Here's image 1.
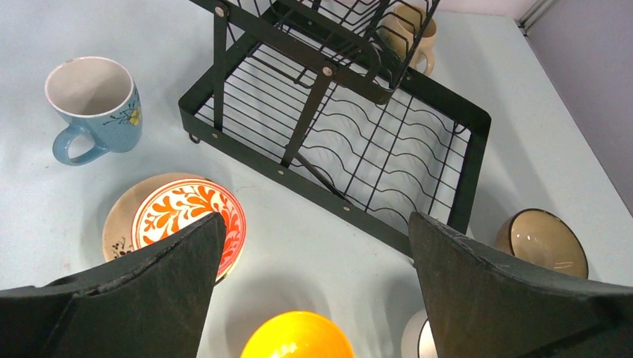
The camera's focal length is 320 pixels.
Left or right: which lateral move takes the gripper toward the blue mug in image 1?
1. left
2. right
1
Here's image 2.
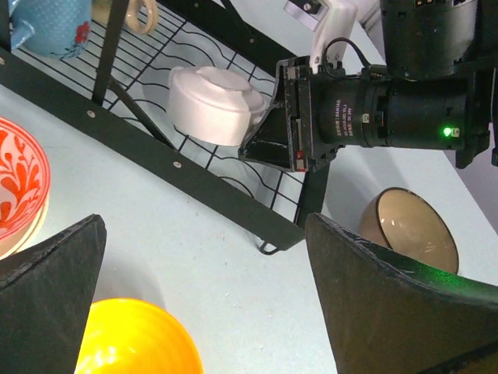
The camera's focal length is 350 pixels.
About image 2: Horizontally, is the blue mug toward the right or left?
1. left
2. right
1
